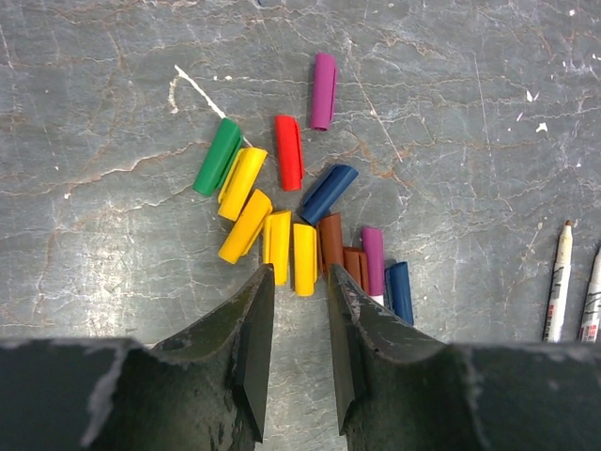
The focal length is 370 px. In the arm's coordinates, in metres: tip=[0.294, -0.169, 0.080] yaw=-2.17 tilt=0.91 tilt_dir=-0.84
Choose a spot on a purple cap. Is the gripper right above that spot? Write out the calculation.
Purple cap: at (323, 91)
Spot straight below the gripper: (270, 259)
Error right in the image ≈ 0.030 m
Error up in the image ≈ 0.094 m
Image right, in the arm's axes = (cos(yaw), sin(yaw)) = (cos(-2.17), sin(-2.17)) = (-0.564, -0.826)
Image up, in the arm's axes = (-sin(yaw), cos(yaw)) = (0.826, -0.564)
Move = error right × image right + error up × image up = 0.030 × (-0.564, -0.826) + 0.094 × (0.826, -0.564) = (0.061, -0.078) m
Target = tip + move = (0.294, -0.169) + (0.061, -0.078) = (0.355, -0.247) m
Distance to move = √(0.061² + (-0.078)²) = 0.099 m
Lined up (within 0.02 m)? 0.099 ≥ 0.02, so no
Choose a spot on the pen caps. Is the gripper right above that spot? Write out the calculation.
Pen caps: at (304, 258)
Spot straight below the gripper: (270, 259)
Error right in the image ≈ 0.019 m
Error up in the image ≈ -0.001 m
Image right, in the arm's axes = (cos(yaw), sin(yaw)) = (cos(-2.17), sin(-2.17)) = (-0.564, -0.826)
Image up, in the arm's axes = (-sin(yaw), cos(yaw)) = (0.826, -0.564)
Move = error right × image right + error up × image up = 0.019 × (-0.564, -0.826) + (-0.001) × (0.826, -0.564) = (-0.012, -0.015) m
Target = tip + move = (0.294, -0.169) + (-0.012, -0.015) = (0.282, -0.184) m
Distance to move = √((-0.012)² + (-0.015)²) = 0.019 m
Lined up (within 0.02 m)? 0.019 < 0.02, so yes
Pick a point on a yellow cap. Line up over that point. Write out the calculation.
Yellow cap: at (242, 183)
Spot straight below the gripper: (270, 259)
Error right in the image ≈ -0.016 m
Error up in the image ≈ 0.041 m
Image right, in the arm's axes = (cos(yaw), sin(yaw)) = (cos(-2.17), sin(-2.17)) = (-0.564, -0.826)
Image up, in the arm's axes = (-sin(yaw), cos(yaw)) = (0.826, -0.564)
Move = error right × image right + error up × image up = -0.016 × (-0.564, -0.826) + 0.041 × (0.826, -0.564) = (0.043, -0.010) m
Target = tip + move = (0.294, -0.169) + (0.043, -0.010) = (0.337, -0.179) m
Distance to move = √(0.043² + (-0.010)²) = 0.044 m
Already lined up (within 0.02 m)? 0.044 ≥ 0.02, so no
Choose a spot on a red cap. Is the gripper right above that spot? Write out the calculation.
Red cap: at (288, 151)
Spot straight below the gripper: (270, 259)
Error right in the image ≈ 0.009 m
Error up in the image ≈ 0.059 m
Image right, in the arm's axes = (cos(yaw), sin(yaw)) = (cos(-2.17), sin(-2.17)) = (-0.564, -0.826)
Image up, in the arm's axes = (-sin(yaw), cos(yaw)) = (0.826, -0.564)
Move = error right × image right + error up × image up = 0.009 × (-0.564, -0.826) + 0.059 × (0.826, -0.564) = (0.044, -0.041) m
Target = tip + move = (0.294, -0.169) + (0.044, -0.041) = (0.338, -0.210) m
Distance to move = √(0.044² + (-0.041)²) = 0.060 m
Lined up (within 0.02 m)? 0.060 ≥ 0.02, so no
